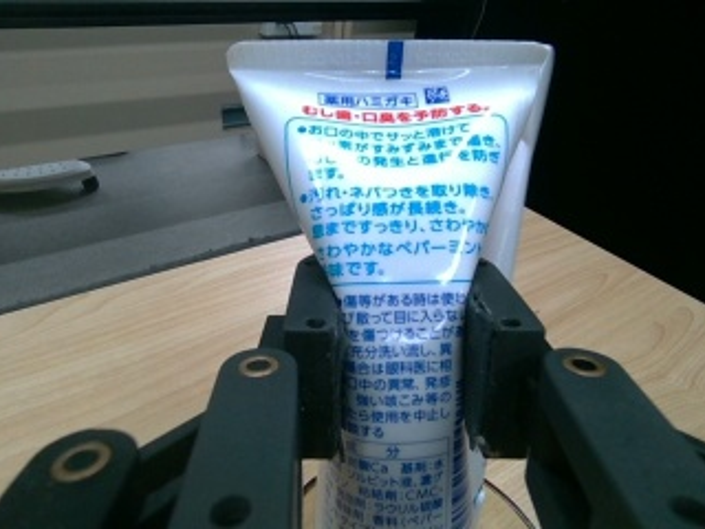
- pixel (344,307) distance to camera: 88 mm
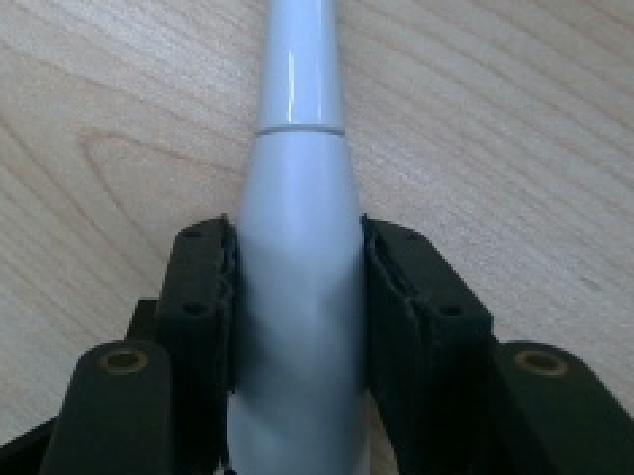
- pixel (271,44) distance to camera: 88 mm
